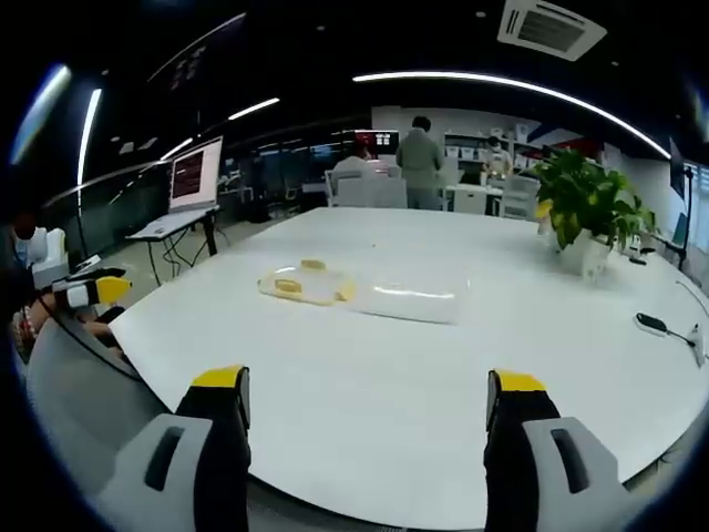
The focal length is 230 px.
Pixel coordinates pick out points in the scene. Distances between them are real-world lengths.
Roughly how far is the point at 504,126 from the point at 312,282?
6.243m

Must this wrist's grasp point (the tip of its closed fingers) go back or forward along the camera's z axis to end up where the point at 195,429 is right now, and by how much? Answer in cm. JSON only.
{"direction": "back", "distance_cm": 7.7}

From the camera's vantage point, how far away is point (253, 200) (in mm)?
4999

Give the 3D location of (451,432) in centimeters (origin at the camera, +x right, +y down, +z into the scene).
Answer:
(8.5, 15.6, 17.1)

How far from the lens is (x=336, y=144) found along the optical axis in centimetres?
503.5

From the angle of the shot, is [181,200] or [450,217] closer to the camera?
[181,200]

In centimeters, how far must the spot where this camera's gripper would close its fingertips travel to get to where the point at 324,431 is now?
12.4

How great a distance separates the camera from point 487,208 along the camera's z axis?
2664 mm

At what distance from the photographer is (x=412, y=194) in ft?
8.324

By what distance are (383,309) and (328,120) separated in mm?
5820

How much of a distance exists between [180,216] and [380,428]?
2.796 ft

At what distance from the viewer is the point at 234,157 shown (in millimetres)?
4583

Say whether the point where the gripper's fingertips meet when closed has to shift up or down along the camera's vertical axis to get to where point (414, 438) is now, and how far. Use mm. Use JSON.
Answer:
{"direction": "down", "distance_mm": 102}

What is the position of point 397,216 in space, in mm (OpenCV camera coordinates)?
(154, -230, 1005)

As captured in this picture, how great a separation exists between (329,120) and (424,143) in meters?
3.723

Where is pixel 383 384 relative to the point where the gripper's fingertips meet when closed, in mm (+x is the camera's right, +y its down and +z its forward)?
(13, 73, 111)

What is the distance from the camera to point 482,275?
464 millimetres

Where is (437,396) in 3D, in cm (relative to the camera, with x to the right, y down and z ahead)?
(8.0, 13.6, 21.5)

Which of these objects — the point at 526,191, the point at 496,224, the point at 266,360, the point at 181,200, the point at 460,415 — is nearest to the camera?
the point at 460,415

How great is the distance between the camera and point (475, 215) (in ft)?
3.423

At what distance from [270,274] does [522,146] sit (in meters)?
6.333

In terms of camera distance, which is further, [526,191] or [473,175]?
[473,175]

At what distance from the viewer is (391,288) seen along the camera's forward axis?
0.436m

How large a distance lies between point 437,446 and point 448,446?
0.035ft

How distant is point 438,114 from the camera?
4.532m

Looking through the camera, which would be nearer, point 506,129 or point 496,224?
point 496,224

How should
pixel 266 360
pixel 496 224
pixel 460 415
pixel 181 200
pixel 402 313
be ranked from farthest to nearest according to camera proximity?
pixel 496 224 > pixel 181 200 > pixel 402 313 > pixel 266 360 > pixel 460 415
